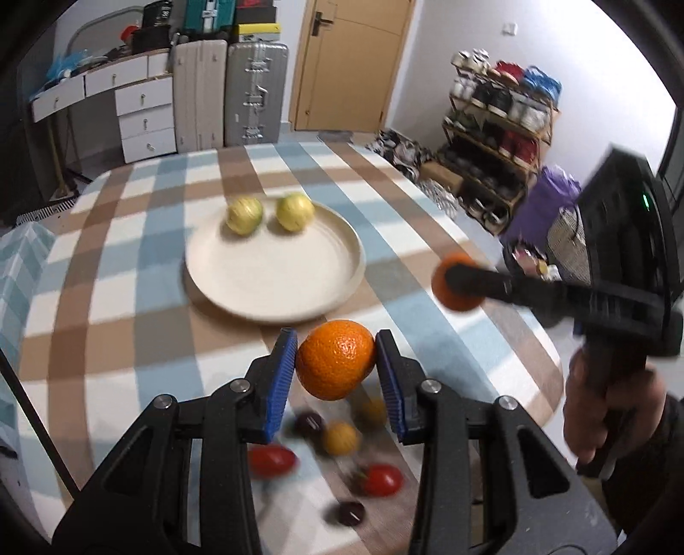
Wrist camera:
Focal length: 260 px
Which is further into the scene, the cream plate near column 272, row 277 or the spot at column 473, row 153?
The spot at column 473, row 153.

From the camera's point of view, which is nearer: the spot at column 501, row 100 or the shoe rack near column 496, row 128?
The spot at column 501, row 100.

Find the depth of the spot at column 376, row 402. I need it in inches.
About 8.3 inches.

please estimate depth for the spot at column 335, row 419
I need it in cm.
About 21.4 centimetres.

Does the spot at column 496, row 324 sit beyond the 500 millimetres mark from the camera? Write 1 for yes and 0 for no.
0

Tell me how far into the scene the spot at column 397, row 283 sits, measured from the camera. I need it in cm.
About 34.8 centimetres.

